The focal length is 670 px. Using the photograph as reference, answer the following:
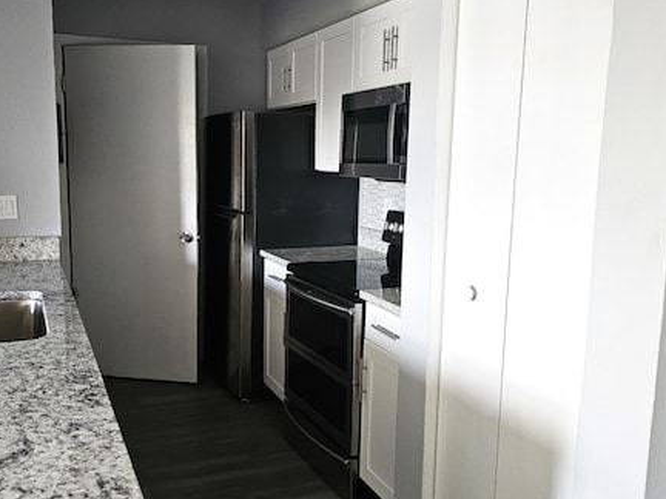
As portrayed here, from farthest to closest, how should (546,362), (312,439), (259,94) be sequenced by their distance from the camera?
1. (259,94)
2. (312,439)
3. (546,362)

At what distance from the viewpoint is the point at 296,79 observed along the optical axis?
3817 mm

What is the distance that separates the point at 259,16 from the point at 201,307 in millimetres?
1949

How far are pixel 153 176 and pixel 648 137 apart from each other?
2.95 m

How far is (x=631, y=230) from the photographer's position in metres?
1.35

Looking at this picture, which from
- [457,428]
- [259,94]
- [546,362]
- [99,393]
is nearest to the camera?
[99,393]

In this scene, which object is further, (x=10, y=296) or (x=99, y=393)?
(x=10, y=296)

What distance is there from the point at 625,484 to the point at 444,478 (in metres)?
0.69

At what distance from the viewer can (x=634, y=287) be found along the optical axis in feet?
4.42

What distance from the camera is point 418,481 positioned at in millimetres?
2067

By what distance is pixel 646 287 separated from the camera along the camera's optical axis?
1323 millimetres

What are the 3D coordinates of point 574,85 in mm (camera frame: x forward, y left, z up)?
(1518, -529, 361)

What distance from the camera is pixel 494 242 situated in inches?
69.5

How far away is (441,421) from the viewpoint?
2.00 m

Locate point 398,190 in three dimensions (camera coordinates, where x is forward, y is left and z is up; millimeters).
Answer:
(3324, -319, 291)

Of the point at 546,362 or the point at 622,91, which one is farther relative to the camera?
the point at 546,362

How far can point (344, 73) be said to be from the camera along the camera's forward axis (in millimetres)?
3223

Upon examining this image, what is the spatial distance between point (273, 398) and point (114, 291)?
3.66 feet

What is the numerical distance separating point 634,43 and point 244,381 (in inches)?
110

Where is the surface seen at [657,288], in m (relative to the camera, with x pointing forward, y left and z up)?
(1.31, -0.61, -0.08)

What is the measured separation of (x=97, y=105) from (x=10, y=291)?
188 cm

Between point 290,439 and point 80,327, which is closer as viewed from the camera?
point 80,327

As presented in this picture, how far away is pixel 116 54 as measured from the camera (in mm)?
3668
